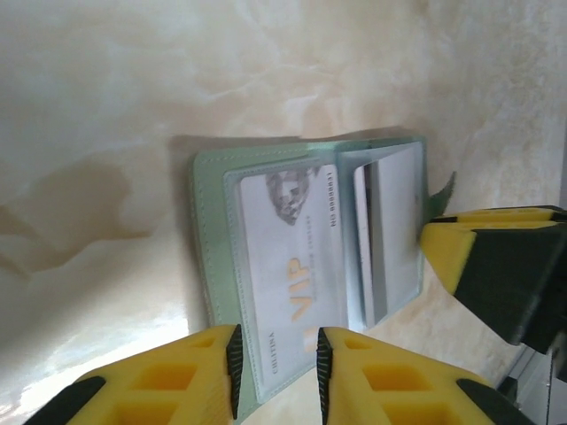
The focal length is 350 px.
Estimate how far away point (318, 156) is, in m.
0.156
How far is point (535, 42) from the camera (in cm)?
34.4
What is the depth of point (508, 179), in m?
0.335
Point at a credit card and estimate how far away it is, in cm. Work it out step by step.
Position in the image: (290, 212)
Opposite edges: (288, 170), (297, 373)
Apparent size = √((297 - 288)² + (373 - 170)²) = 203 px
Actual size ≈ 8.8 cm
Distance from the camera = focal length · actual size / apparent size = 350 · 8.8 / 203 = 15.2 cm
